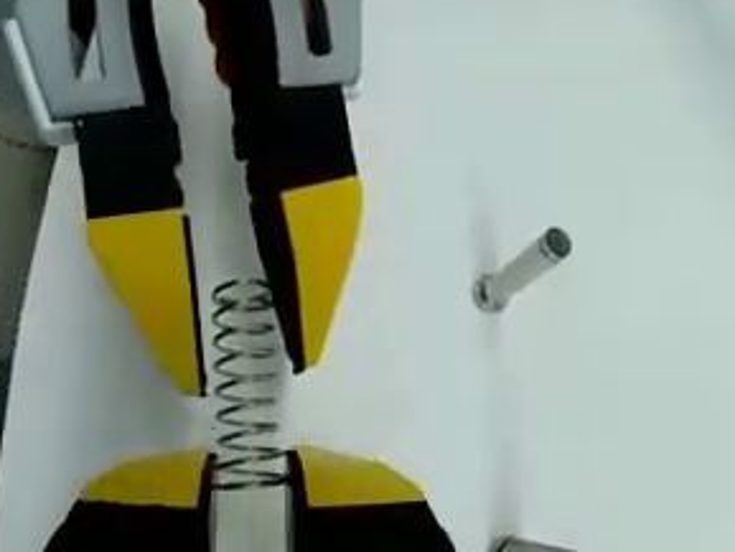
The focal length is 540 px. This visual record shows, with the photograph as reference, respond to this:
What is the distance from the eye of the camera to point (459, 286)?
22.9cm

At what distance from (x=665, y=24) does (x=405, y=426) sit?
364 millimetres

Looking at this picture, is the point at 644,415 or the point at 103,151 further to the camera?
the point at 644,415

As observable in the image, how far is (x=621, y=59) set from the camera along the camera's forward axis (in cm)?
31.3

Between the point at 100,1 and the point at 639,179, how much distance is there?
0.282 m

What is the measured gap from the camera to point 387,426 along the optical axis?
20.3 cm

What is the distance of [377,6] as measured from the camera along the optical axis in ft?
0.919

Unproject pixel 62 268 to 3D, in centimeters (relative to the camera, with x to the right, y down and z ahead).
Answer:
(-12.4, -0.1, 19.6)

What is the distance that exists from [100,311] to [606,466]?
0.228 meters

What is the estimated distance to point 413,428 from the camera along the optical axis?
0.205m

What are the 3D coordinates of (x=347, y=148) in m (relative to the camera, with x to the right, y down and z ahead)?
(-0.004, -0.030, 0.124)

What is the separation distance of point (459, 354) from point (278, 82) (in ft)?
0.462

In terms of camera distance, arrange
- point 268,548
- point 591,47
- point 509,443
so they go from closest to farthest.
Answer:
1. point 268,548
2. point 509,443
3. point 591,47

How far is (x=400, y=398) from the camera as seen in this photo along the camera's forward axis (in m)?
0.208

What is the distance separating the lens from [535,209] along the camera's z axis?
0.252m

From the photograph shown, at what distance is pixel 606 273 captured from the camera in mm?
250

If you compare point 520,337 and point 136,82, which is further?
point 520,337

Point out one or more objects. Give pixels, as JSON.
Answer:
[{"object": "spring", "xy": [242, 365]}]
